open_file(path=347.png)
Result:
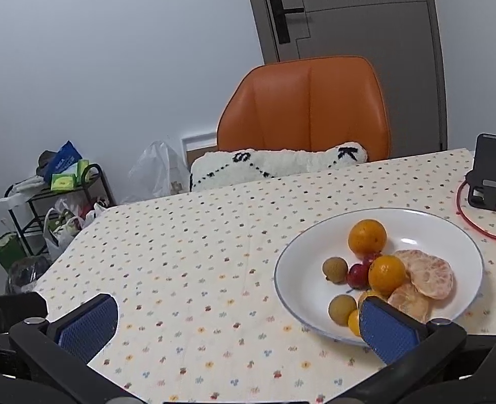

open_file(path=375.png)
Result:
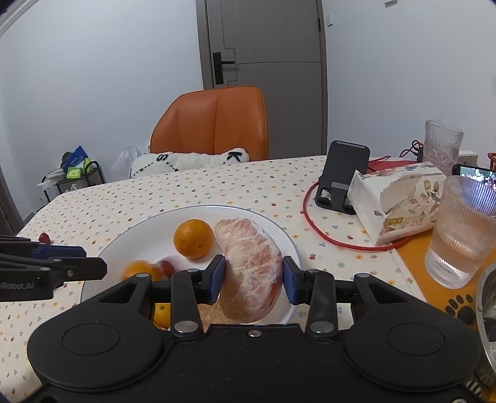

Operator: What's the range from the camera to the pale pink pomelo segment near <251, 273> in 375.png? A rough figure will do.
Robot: 13 centimeters
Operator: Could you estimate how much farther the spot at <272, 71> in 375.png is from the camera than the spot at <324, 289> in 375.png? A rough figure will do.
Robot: 135 centimeters
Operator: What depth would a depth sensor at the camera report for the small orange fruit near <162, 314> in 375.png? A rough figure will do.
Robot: 16 centimeters
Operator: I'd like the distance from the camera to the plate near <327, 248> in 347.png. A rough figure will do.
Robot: 42 centimeters
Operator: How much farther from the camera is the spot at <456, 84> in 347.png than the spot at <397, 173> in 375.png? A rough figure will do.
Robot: 129 centimeters
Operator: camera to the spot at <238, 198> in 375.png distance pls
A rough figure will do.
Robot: 36 centimeters
